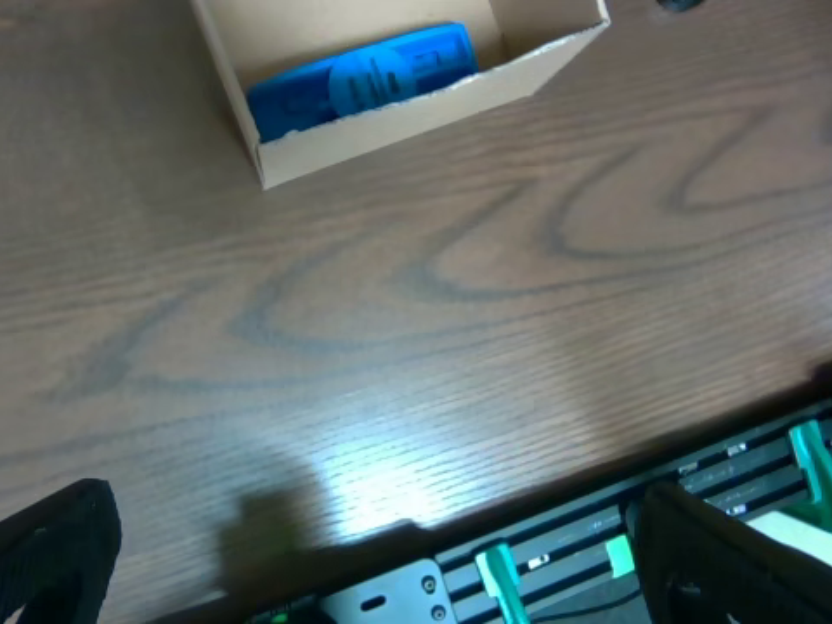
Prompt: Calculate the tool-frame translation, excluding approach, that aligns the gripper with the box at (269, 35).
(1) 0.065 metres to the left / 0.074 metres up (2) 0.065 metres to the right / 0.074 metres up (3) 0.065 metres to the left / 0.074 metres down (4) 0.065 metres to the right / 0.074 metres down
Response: 1

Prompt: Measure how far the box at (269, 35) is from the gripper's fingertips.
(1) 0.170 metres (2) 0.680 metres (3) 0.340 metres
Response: 3

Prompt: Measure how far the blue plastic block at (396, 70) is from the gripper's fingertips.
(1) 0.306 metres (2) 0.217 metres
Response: 1

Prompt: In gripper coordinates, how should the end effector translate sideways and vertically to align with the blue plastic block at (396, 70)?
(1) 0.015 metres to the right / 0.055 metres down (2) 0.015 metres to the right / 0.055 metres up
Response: 2

